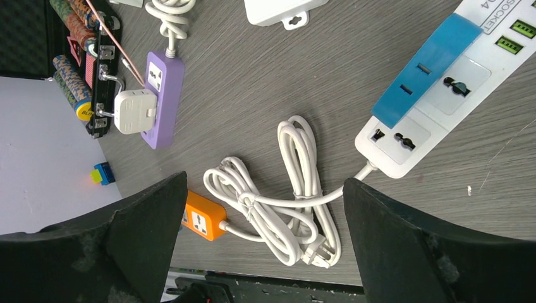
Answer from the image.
In the camera view, which side of the orange power strip at [203, 216], left or right, faces toward the gripper?

right

A graduated filter darkens the photo progressively toward its bottom edge. Which of the purple power strip at [164, 75] or the orange power strip at [203, 216] gets darkened more?

the orange power strip

If the purple power strip at [164, 75] stays put and the white power strip at [486, 63] is nudged so they touch, which way is the white power strip at [486, 63] nudged, right or left, as the camera sees it?

left

Would the purple power strip at [164, 75] have to move rightward in the picture to reach its centre?

yes

If this picture were rotated 180 degrees, would the white power strip at [486, 63] end up to the left or right of the orange power strip at [203, 216]?

left

Which of the purple power strip at [164, 75] or the white power strip at [486, 63] could the wrist camera touch with a shorter straight move?

the white power strip

